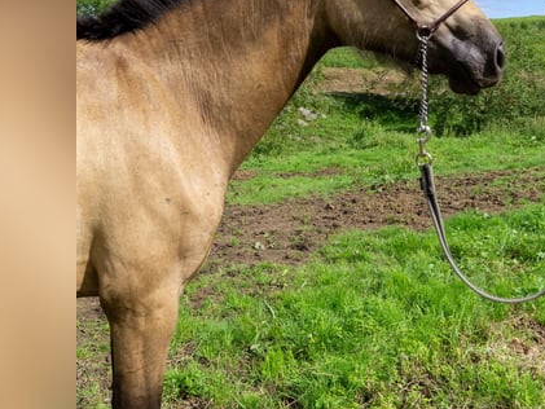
- Depth to the lead rope near x=431, y=192, please. Measure in m. Round it.
= 1.7
